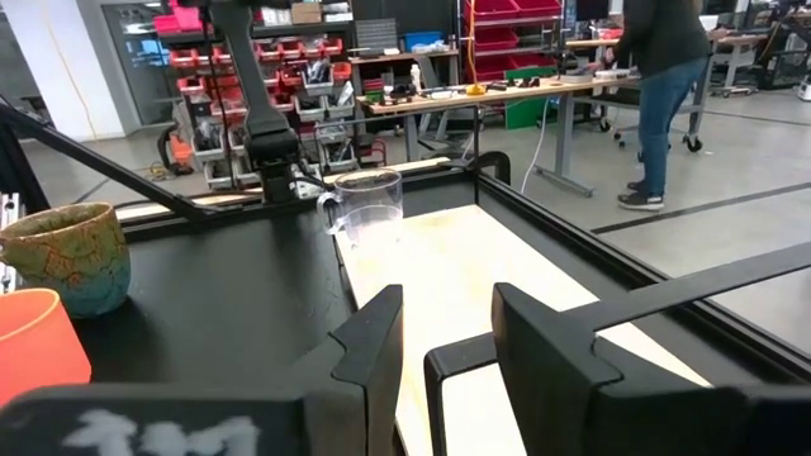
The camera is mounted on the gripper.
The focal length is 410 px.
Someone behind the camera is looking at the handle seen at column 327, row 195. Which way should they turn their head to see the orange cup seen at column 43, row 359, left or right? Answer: Left
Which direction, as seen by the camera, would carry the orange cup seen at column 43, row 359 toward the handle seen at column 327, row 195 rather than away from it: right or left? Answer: Right
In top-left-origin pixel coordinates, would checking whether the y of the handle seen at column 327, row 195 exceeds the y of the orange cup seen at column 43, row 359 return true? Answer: No
